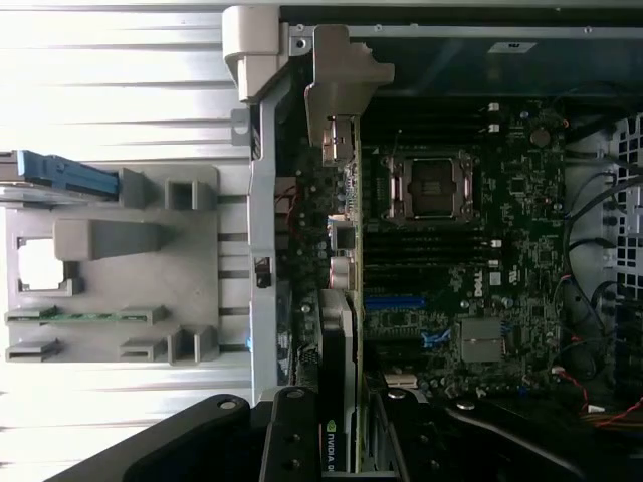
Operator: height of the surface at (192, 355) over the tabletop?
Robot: approximately 32 mm
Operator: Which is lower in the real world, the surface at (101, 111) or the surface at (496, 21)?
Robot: the surface at (101, 111)
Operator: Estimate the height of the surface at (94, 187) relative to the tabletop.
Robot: approximately 79 mm
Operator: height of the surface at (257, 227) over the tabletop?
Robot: approximately 166 mm
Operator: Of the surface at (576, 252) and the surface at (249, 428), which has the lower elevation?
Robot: the surface at (576, 252)
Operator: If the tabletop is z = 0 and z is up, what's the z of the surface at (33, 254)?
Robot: approximately 24 mm
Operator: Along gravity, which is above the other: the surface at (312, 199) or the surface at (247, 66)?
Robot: the surface at (247, 66)
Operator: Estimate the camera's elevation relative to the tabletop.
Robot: approximately 420 mm
